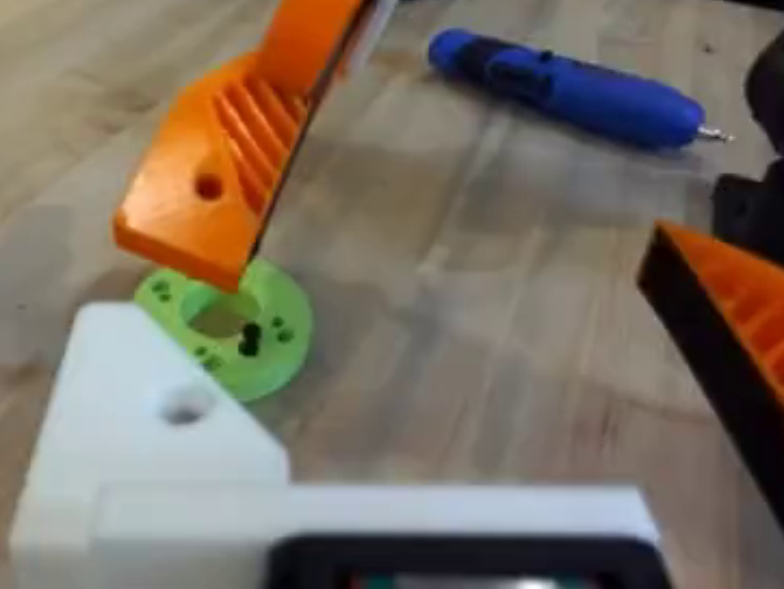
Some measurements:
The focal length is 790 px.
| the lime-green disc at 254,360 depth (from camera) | 357 millimetres. |
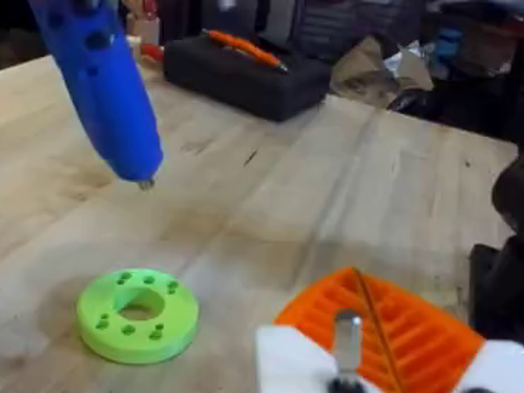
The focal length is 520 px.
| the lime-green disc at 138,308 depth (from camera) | 409 millimetres. |
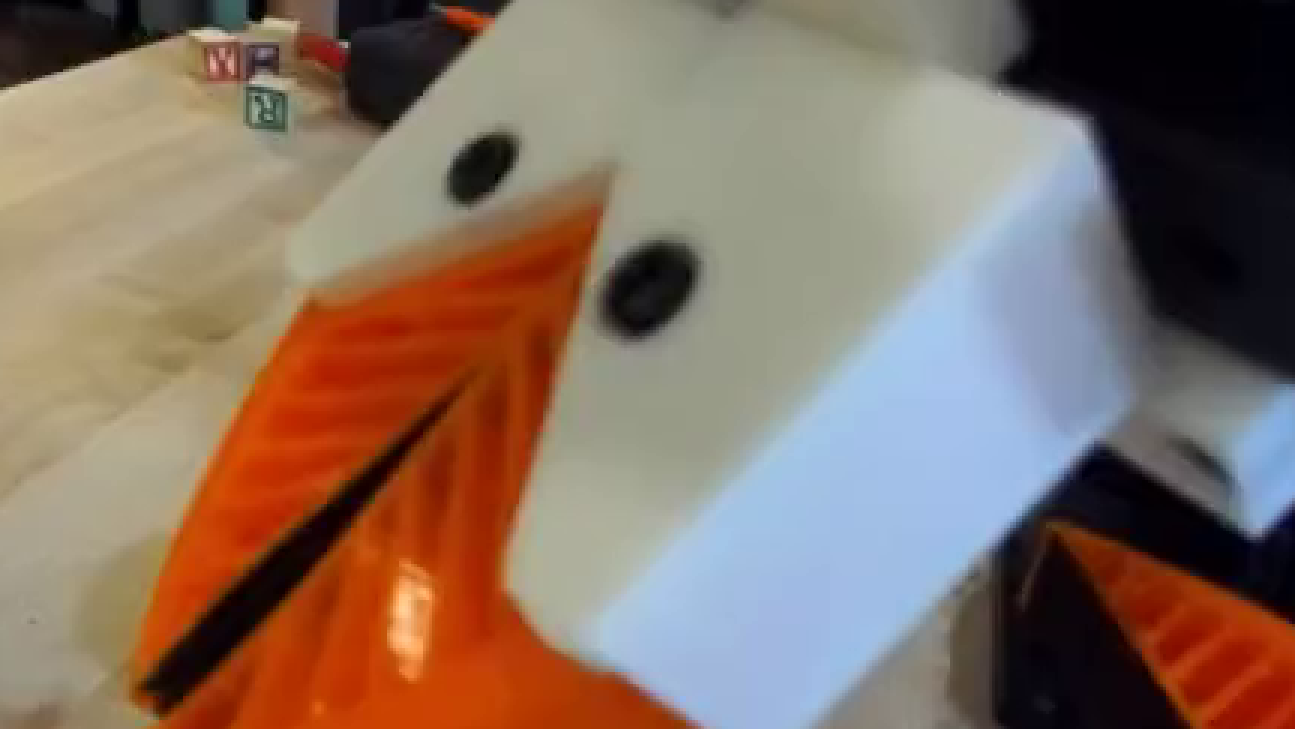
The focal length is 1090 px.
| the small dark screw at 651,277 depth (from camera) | 113 millimetres. |
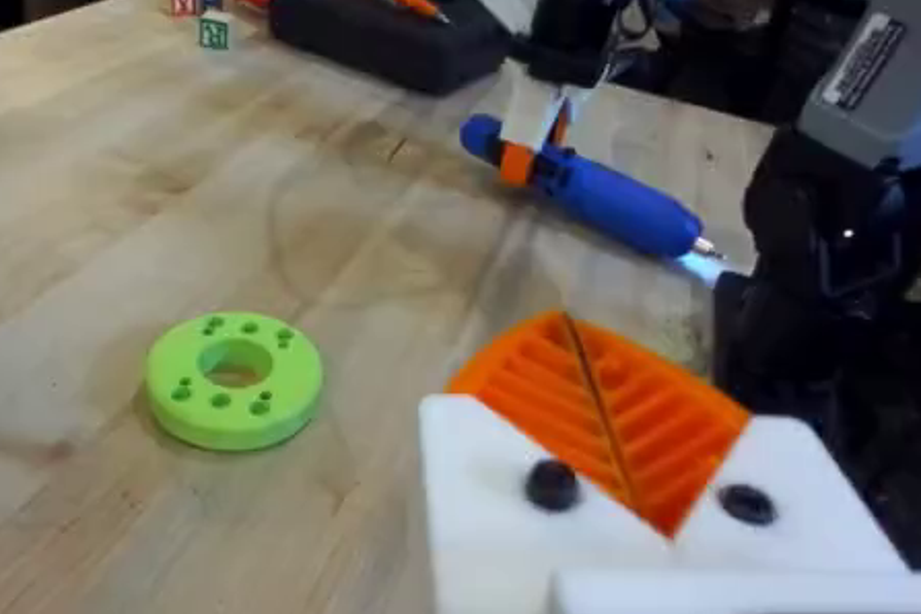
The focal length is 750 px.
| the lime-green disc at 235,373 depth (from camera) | 404 millimetres. |
